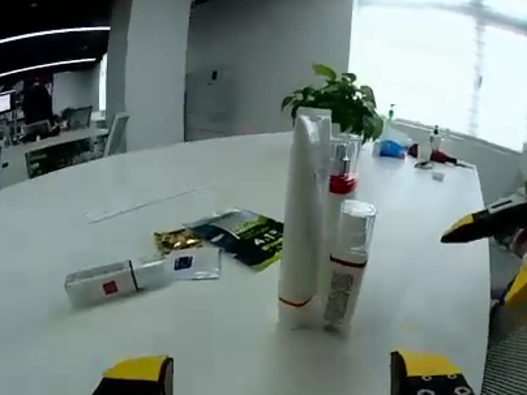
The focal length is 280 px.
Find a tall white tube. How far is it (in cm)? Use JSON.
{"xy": [299, 310], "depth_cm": 23.2}
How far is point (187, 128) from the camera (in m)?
3.779
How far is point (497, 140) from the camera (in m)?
1.671
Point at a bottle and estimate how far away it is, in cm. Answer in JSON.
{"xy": [348, 249], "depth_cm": 19.7}
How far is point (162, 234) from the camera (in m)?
0.384
